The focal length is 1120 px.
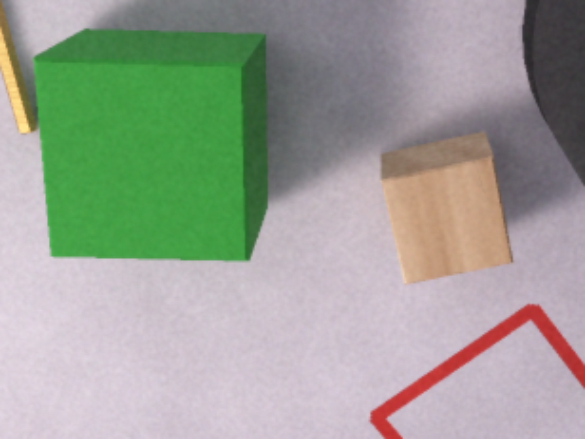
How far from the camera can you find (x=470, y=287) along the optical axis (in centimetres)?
20.1

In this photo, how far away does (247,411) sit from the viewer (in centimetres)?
21.2

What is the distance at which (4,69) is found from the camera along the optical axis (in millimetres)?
193

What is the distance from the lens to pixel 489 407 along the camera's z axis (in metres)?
0.21

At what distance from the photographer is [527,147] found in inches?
7.57

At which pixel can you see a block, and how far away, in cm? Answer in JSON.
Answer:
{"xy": [445, 208], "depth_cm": 17.8}

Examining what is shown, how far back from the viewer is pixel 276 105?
7.63 inches

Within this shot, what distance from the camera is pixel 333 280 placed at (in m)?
0.20
